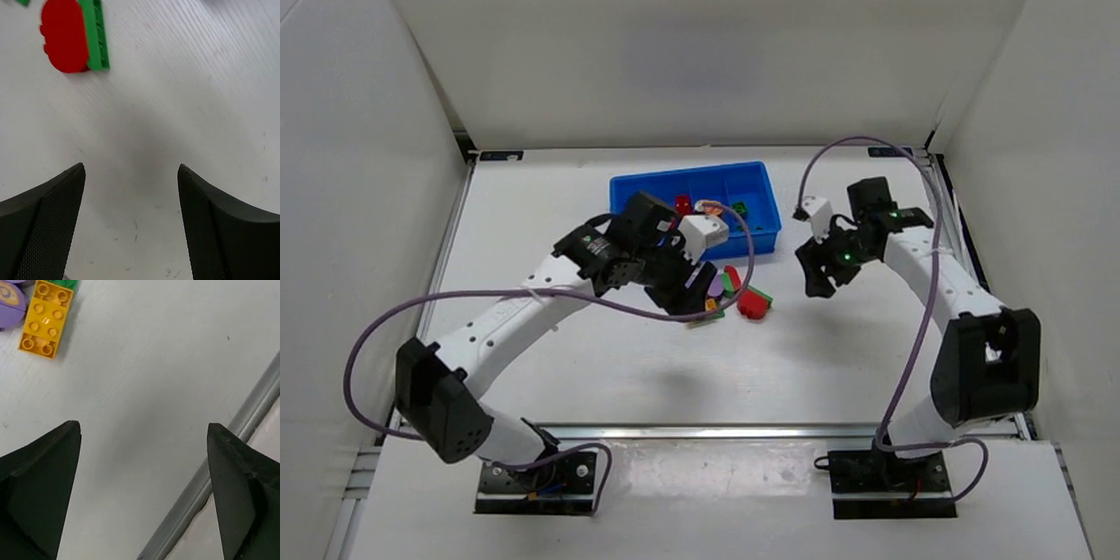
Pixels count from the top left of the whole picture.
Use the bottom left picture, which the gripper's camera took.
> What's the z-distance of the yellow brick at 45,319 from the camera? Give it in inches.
10.9 in.
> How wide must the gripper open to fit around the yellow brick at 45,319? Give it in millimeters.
32 mm.
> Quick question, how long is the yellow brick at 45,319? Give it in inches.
2.4 in.
